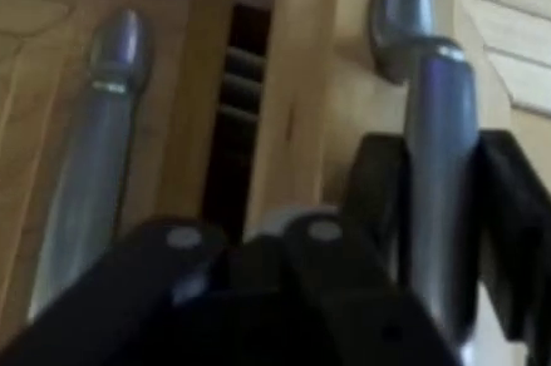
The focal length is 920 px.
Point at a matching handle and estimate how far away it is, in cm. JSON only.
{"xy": [80, 221], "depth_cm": 17.6}
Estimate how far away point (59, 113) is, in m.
0.209
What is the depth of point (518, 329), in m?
0.143
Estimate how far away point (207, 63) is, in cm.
22.6
